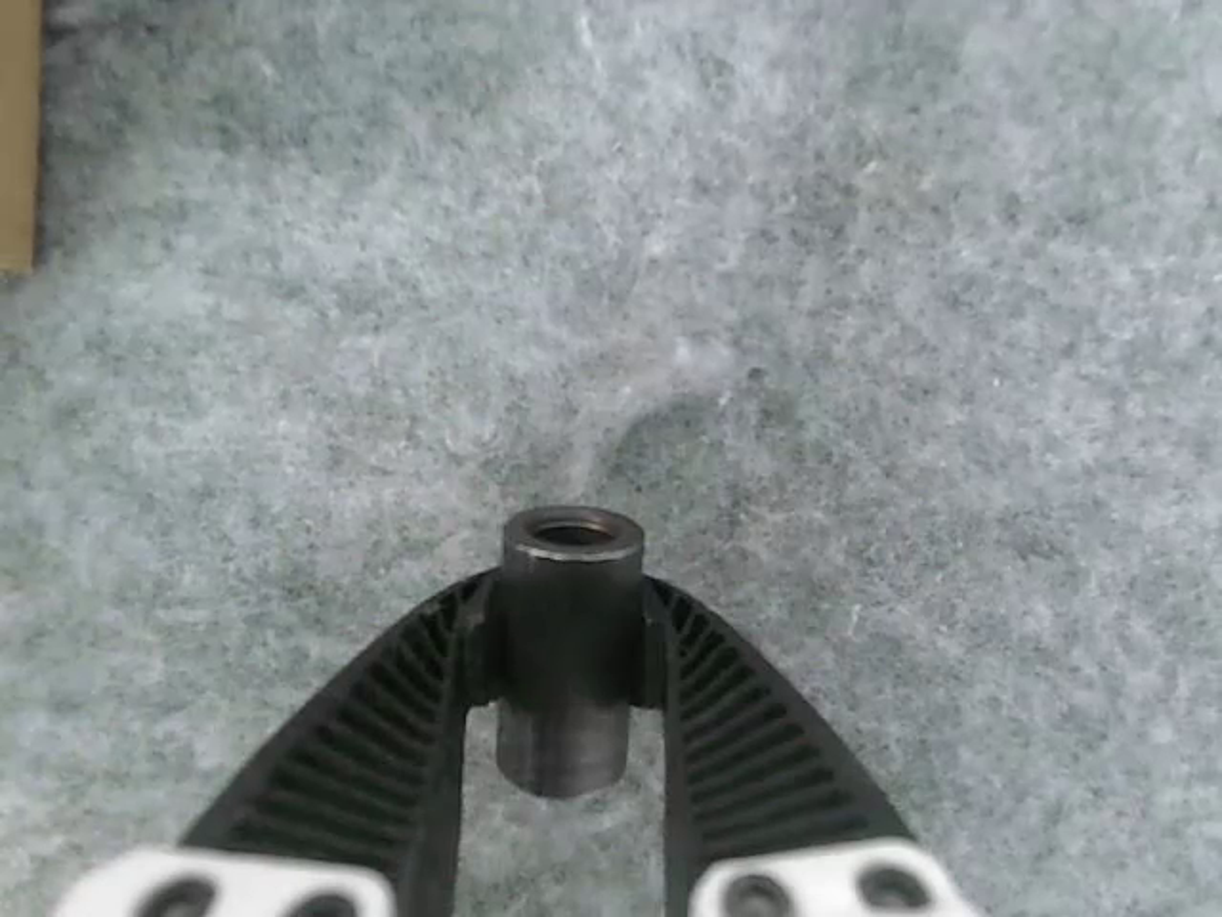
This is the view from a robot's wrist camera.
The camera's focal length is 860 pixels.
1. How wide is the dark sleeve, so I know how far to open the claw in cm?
2.0 cm
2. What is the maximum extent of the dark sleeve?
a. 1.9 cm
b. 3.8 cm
b. 3.8 cm
